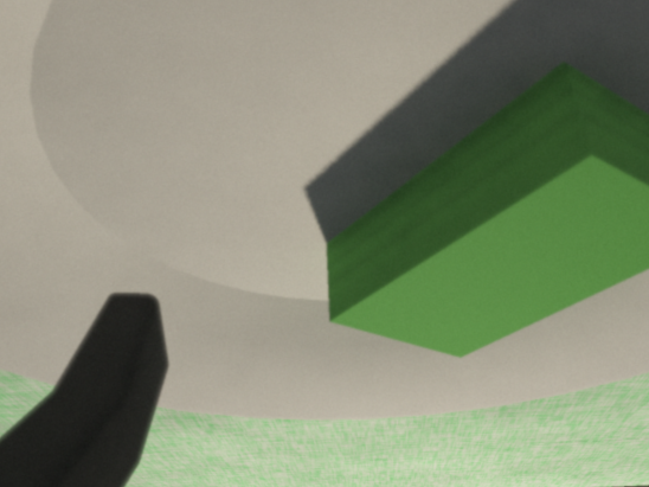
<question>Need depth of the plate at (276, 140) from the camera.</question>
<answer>0.135 m</answer>
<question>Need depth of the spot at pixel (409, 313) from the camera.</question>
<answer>0.155 m</answer>
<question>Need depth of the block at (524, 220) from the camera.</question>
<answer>0.125 m</answer>
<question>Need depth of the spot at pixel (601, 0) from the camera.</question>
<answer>0.109 m</answer>
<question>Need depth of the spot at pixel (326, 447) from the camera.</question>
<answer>0.328 m</answer>
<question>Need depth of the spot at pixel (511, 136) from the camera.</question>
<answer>0.125 m</answer>
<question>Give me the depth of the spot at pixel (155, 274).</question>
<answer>0.174 m</answer>
